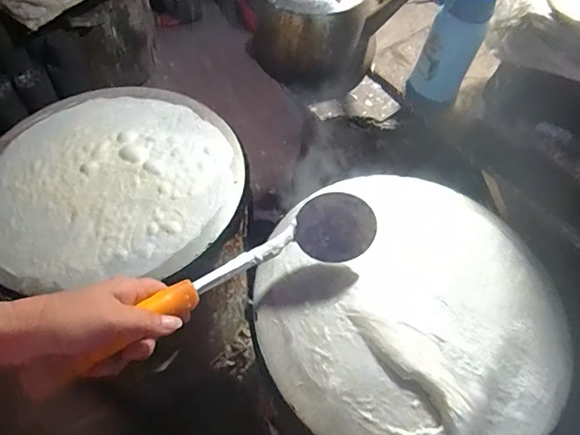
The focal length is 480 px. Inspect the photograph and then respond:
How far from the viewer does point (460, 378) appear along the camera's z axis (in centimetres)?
52.4

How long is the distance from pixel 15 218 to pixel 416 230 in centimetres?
54.0

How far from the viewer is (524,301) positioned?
0.588 m

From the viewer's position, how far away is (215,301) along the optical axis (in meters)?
0.806

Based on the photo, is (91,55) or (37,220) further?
(91,55)

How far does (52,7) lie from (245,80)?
0.667 m

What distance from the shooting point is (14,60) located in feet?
5.016

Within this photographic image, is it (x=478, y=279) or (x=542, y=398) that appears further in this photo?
(x=478, y=279)

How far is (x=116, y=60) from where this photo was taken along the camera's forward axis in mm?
1687

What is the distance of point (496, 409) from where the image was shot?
0.515m

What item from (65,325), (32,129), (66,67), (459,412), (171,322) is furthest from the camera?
(66,67)

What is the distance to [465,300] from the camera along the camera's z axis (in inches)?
23.03

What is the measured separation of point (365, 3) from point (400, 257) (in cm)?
38.6

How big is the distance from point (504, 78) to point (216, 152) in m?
0.437

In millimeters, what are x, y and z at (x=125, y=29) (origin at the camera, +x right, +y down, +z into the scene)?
(-568, -651, 1624)

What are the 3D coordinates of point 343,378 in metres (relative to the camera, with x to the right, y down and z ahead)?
(0.057, 0.170, 0.523)

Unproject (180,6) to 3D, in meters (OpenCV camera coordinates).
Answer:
(-0.517, -1.002, 2.210)

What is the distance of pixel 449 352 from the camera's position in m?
0.536

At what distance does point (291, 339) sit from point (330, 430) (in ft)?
0.327

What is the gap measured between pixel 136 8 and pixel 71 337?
5.088ft

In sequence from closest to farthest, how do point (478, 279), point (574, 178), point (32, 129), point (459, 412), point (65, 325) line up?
1. point (65, 325)
2. point (459, 412)
3. point (478, 279)
4. point (574, 178)
5. point (32, 129)

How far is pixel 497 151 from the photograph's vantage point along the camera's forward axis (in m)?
0.719

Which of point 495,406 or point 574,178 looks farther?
point 574,178
